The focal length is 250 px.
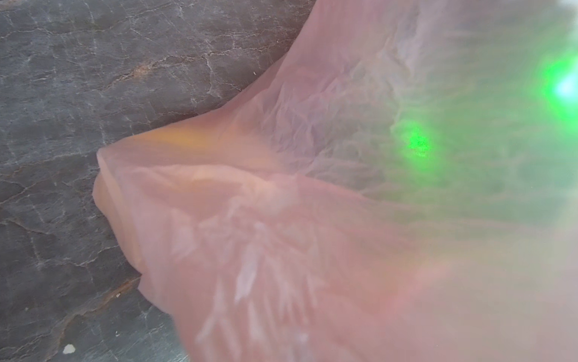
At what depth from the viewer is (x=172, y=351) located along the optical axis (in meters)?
0.212

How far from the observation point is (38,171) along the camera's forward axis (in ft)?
0.705

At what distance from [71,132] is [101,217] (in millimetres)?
73

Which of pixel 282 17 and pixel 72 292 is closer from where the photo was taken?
pixel 72 292

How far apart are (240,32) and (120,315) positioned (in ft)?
0.910

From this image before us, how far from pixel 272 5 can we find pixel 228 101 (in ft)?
0.474

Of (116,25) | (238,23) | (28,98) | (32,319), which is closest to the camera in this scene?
(32,319)

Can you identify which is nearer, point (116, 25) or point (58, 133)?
point (58, 133)

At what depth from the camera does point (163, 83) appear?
0.837ft

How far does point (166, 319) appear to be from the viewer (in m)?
0.215

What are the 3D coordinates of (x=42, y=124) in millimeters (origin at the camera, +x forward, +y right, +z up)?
(223, -199, 44)

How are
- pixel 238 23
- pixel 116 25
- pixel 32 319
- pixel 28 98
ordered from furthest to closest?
1. pixel 238 23
2. pixel 116 25
3. pixel 28 98
4. pixel 32 319

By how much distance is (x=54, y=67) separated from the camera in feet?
0.768

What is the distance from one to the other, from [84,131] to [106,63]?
6.6 centimetres

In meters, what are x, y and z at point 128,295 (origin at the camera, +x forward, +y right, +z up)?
(0.212, -0.122, -0.081)

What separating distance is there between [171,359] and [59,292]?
0.092 m

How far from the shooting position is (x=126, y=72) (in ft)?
0.815

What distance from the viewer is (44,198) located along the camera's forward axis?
0.212 m

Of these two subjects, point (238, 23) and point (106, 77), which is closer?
point (106, 77)

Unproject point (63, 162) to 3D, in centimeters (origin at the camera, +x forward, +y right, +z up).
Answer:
(22.1, -18.0, 1.5)

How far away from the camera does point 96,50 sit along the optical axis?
24.6cm

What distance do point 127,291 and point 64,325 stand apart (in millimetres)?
39

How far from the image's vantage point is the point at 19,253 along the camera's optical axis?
20.2 centimetres
